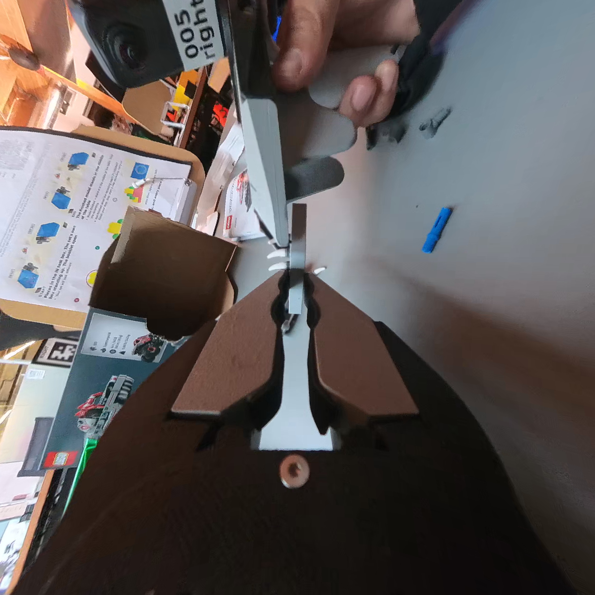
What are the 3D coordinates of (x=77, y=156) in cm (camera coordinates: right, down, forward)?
(-37.0, -23.7, 41.9)

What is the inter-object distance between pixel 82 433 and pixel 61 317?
6.67 inches

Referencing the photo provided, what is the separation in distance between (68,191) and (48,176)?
0.043m

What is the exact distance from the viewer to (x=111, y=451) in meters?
0.056

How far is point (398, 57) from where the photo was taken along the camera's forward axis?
0.155 meters

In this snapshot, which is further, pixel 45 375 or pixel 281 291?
pixel 45 375

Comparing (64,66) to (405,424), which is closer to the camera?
(405,424)

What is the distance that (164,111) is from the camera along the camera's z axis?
1.689 metres

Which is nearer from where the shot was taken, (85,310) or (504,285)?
(504,285)

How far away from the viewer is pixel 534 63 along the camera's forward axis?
11.9cm

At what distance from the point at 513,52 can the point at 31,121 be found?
25.862ft

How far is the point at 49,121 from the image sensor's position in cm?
487.0

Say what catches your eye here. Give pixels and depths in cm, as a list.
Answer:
- grey desk [499,290]: 10.7 cm
- blue pin [437,229]: 13.1 cm
- flat grey plastic beam [297,254]: 13.2 cm

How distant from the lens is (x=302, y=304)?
21.0 centimetres

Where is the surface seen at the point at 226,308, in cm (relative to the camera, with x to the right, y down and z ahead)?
(-9.4, 1.5, 33.4)

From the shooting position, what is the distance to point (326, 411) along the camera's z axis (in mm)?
72

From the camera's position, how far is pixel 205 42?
0.543 feet

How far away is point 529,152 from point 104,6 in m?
0.222
